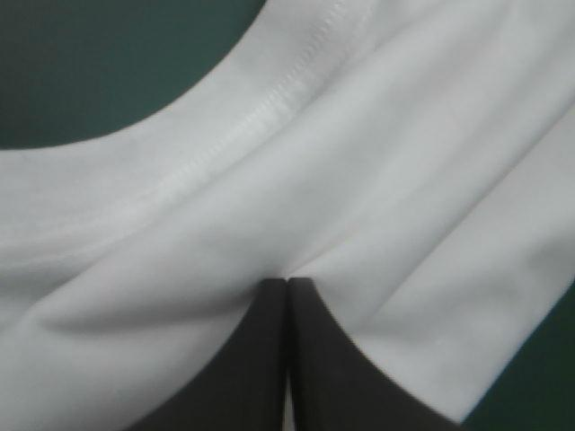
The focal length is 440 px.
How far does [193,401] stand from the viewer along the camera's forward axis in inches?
2.58

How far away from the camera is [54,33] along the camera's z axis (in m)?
0.114

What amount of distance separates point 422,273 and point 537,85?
0.227 feet

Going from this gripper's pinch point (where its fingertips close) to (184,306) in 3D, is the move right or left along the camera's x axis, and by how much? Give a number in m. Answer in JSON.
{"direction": "left", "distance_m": 0.027}

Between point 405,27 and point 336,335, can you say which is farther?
point 405,27

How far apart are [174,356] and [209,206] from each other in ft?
0.130

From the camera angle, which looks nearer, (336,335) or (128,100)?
(336,335)

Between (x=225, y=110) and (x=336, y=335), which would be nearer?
(x=336, y=335)

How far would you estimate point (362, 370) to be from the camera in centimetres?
7.5

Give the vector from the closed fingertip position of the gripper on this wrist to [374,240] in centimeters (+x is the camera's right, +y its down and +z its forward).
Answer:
(2.4, -1.8, 0.6)

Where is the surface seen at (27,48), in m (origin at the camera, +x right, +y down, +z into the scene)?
(-0.064, -0.036, 0.113)

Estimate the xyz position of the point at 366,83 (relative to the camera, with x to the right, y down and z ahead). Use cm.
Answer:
(2.3, -3.1, 12.4)

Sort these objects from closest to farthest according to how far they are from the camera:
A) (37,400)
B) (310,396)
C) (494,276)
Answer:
(310,396)
(37,400)
(494,276)

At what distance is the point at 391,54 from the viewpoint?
127 mm

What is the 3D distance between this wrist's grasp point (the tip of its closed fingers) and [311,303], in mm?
22

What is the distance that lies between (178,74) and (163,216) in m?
0.040

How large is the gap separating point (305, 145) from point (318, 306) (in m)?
0.043

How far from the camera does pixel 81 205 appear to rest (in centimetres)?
11.1

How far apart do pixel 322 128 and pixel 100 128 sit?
5.9 centimetres

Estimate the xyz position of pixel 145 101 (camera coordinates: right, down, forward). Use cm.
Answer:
(-3.7, -2.5, 12.0)

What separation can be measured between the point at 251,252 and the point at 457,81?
81 mm

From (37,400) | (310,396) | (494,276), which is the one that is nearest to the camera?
(310,396)

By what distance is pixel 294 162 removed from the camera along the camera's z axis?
0.384 ft

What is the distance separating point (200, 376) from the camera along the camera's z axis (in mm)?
73

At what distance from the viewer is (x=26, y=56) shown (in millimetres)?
113

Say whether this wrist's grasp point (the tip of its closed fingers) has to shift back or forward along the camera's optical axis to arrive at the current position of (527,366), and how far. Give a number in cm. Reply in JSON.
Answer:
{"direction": "forward", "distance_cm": 3.6}

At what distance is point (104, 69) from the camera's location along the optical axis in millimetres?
118
